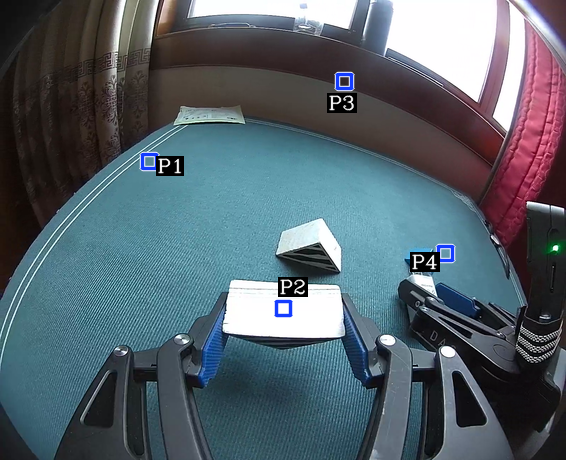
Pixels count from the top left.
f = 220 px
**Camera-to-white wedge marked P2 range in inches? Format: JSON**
{"result_in": 3.9}

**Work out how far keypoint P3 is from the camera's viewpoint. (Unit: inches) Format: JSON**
{"result_in": 15.3}

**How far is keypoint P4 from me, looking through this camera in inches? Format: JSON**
{"result_in": 9.4}

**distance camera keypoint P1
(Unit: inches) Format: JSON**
{"result_in": 9.8}

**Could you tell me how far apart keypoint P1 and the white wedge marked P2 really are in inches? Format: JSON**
{"result_in": 10.9}

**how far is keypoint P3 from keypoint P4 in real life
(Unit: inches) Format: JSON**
{"result_in": 16.4}

